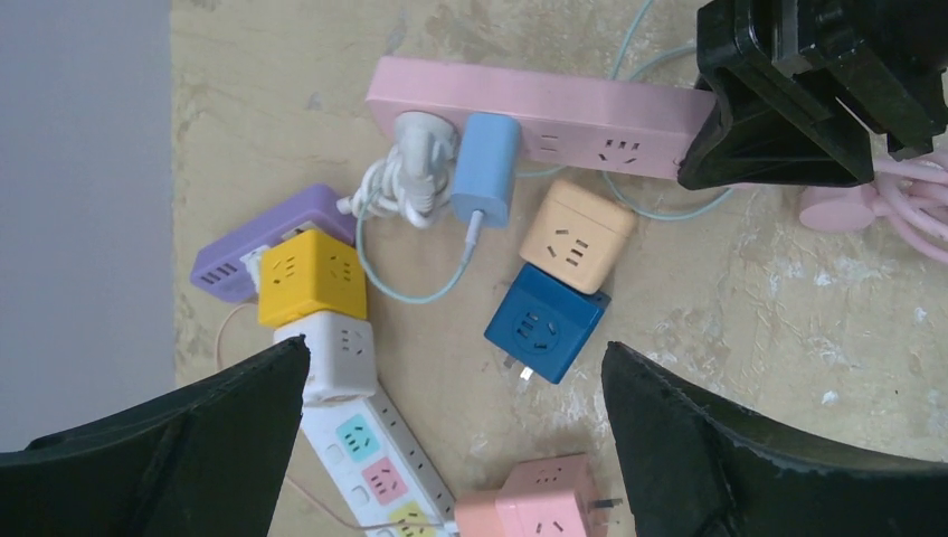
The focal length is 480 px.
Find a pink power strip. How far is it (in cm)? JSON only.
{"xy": [610, 125], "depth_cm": 21.6}
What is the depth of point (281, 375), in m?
0.125
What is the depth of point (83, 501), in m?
0.062
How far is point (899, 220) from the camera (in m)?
0.272
